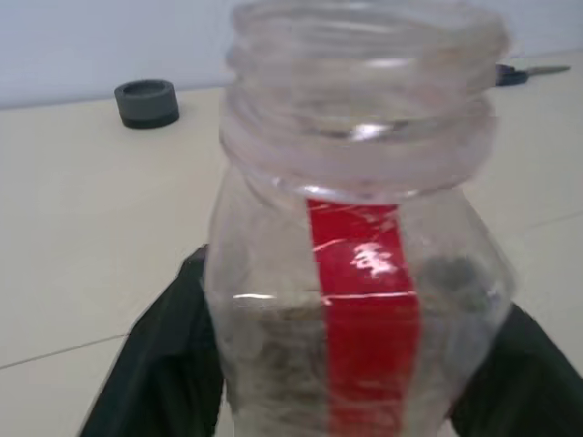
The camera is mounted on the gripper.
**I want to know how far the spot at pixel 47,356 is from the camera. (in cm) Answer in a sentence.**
The distance from the camera to the spot at pixel 47,356 is 18.0 centimetres.

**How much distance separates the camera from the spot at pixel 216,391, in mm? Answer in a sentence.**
The spot at pixel 216,391 sits 69 millimetres from the camera.

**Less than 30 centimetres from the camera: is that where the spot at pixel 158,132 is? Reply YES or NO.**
NO

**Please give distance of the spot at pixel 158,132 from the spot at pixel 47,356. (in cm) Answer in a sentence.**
The distance separating the spot at pixel 158,132 and the spot at pixel 47,356 is roughly 26.4 centimetres.

